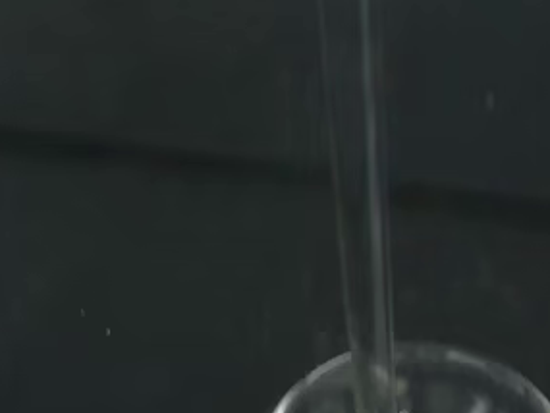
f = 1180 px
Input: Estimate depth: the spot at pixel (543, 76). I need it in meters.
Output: ~0.518 meters.
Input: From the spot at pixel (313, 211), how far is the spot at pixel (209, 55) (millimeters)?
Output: ~121 millimeters.
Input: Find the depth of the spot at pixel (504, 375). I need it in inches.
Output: ~11.0 inches.
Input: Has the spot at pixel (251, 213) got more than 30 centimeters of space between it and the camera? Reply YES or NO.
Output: YES.
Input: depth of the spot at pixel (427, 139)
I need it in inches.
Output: ~19.4 inches.
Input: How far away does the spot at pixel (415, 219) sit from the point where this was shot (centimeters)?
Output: ~45.8 centimeters.
